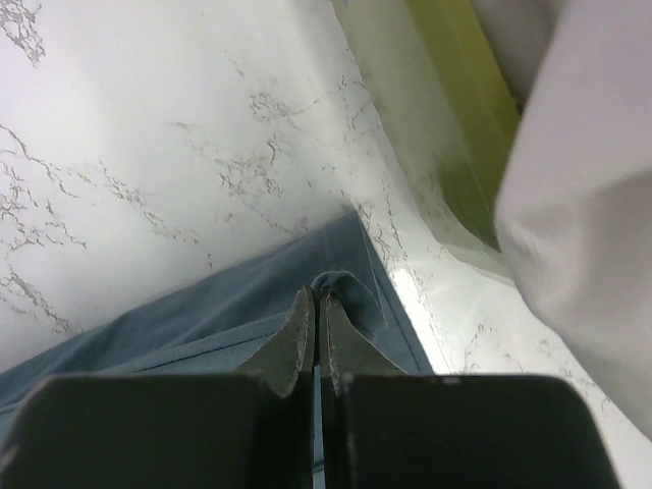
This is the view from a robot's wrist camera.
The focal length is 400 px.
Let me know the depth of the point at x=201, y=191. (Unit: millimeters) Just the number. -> 253
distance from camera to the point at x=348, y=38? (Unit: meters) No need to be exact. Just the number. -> 0.22
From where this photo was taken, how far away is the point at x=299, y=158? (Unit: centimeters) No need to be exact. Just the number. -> 25
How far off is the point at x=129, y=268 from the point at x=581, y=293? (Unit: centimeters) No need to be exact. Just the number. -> 26
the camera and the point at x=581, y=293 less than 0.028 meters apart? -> nope
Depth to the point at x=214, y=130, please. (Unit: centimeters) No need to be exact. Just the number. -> 25
